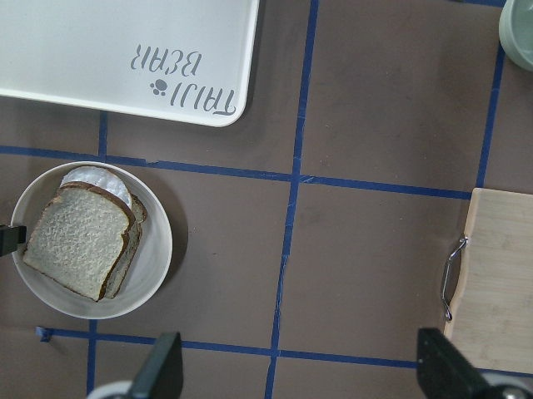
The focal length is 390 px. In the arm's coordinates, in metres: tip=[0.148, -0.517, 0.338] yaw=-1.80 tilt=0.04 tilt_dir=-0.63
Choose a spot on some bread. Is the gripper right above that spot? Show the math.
Bread: at (78, 243)
Going straight down, the gripper lands at: (274, 225)
Gap right in the image: about -0.234 m
Gap up in the image: about -0.010 m
Image right, in the arm's axes = (cos(yaw), sin(yaw)) = (cos(-1.80), sin(-1.80)) = (-0.227, -0.974)
Image up, in the arm's axes = (-sin(yaw), cos(yaw)) = (0.974, -0.227)
Move = gap right * image right + gap up * image up = -0.234 * (-0.227, -0.974) + (-0.010) * (0.974, -0.227) = (0.043, 0.230) m
Target = tip + move = (0.148, -0.517) + (0.043, 0.230) = (0.191, -0.287) m
Length of the move = sqrt(0.043^2 + 0.230^2) = 0.234 m
Lined up (within 0.02 m)? 0.234 >= 0.02, so no
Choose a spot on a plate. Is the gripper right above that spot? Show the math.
Plate: at (151, 263)
Going straight down, the gripper lands at: (274, 225)
Gap right in the image: about -0.158 m
Gap up in the image: about -0.045 m
Image right, in the arm's axes = (cos(yaw), sin(yaw)) = (cos(-1.80), sin(-1.80)) = (-0.227, -0.974)
Image up, in the arm's axes = (-sin(yaw), cos(yaw)) = (0.974, -0.227)
Move = gap right * image right + gap up * image up = -0.158 * (-0.227, -0.974) + (-0.045) * (0.974, -0.227) = (-0.008, 0.164) m
Target = tip + move = (0.148, -0.517) + (-0.008, 0.164) = (0.140, -0.353) m
Length of the move = sqrt((-0.008)^2 + 0.164^2) = 0.164 m
Lined up (within 0.02 m)? 0.164 >= 0.02, so no
